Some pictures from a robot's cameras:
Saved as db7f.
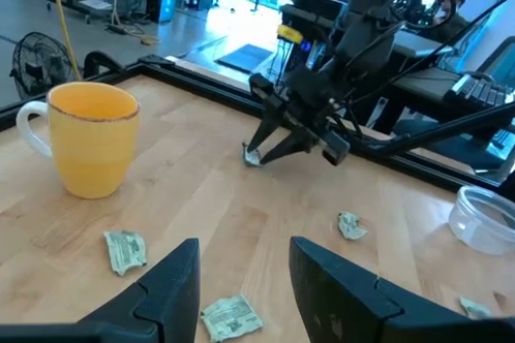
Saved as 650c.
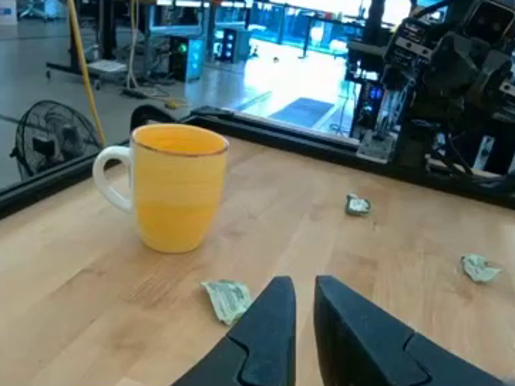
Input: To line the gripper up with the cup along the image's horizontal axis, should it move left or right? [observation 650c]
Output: left
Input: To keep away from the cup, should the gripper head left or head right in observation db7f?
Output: right
